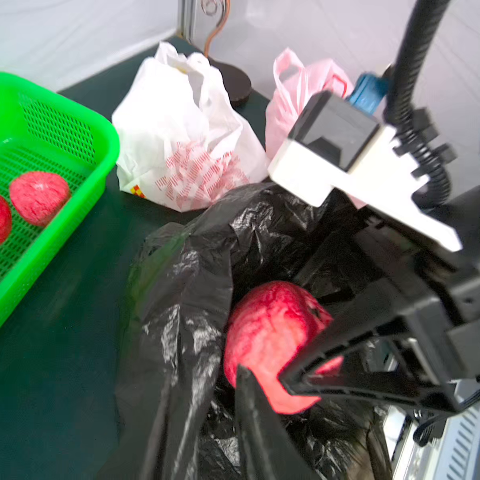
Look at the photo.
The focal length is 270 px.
A card covers exactly one half of the image, right or left. Which half must it be if the part of the pink bag at (319,77) is showing?
left
Mirror this picture across its horizontal midline: is the pink bag at (319,77) now left or right of centre?
right
